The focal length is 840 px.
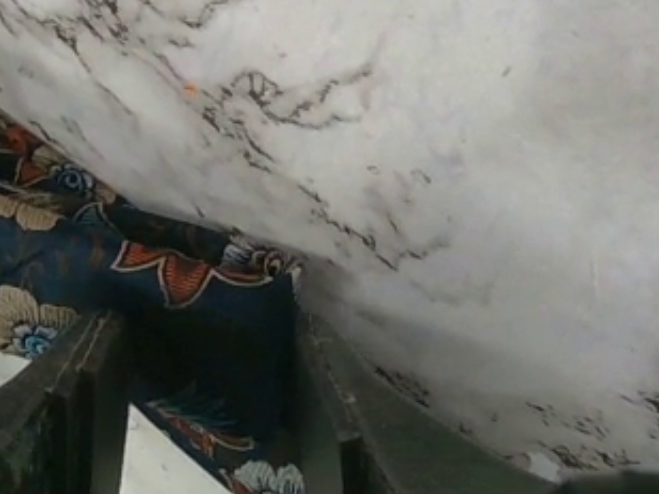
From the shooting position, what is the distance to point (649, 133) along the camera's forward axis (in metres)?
0.13

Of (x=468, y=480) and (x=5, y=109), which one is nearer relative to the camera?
(x=468, y=480)

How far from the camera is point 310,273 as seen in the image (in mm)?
160

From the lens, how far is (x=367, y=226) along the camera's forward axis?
0.499 feet

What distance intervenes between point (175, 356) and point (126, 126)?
0.169 ft

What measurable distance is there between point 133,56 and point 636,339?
0.10 m

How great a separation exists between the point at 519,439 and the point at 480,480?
0.08m

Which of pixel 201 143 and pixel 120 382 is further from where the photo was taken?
pixel 201 143

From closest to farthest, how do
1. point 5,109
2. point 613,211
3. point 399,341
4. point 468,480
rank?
point 468,480, point 613,211, point 399,341, point 5,109

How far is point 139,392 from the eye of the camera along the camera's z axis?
0.15 meters

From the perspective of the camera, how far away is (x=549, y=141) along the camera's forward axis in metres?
0.13

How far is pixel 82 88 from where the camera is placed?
170mm

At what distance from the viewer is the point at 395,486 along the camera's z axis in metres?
0.07

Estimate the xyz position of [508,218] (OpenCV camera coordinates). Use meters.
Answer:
(0.029, -0.005, 0.141)

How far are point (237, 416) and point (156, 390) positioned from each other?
0.050ft

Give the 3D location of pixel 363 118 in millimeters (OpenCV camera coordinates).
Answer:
(6, -22, 146)

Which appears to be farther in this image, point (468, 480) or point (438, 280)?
point (438, 280)

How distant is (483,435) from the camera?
0.15m

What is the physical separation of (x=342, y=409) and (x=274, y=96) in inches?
2.85

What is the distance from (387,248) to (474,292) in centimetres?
1.7

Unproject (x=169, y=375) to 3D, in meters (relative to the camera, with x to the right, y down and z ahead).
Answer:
(-0.028, 0.023, 0.146)

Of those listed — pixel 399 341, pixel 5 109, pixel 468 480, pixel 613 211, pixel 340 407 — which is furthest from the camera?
pixel 5 109

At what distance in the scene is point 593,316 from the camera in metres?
0.14
